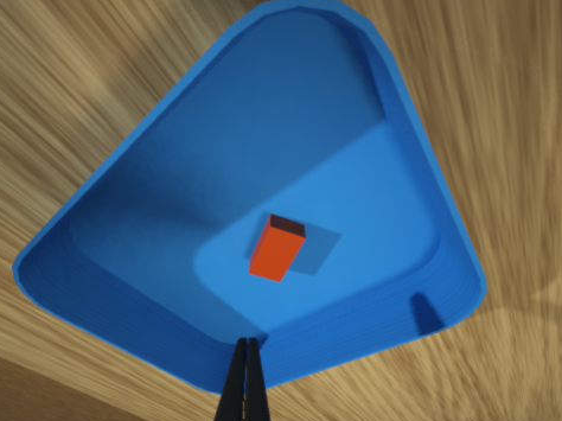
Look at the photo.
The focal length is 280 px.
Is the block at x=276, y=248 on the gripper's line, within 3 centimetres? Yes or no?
yes
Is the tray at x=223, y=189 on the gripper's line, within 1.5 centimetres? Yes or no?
no
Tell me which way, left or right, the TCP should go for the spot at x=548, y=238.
right
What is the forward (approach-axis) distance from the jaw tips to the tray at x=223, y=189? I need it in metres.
approx. 0.074 metres
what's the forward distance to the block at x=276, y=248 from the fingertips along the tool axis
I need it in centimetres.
approx. 5.8 centimetres
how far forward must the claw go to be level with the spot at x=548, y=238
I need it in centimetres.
approx. 6.9 centimetres
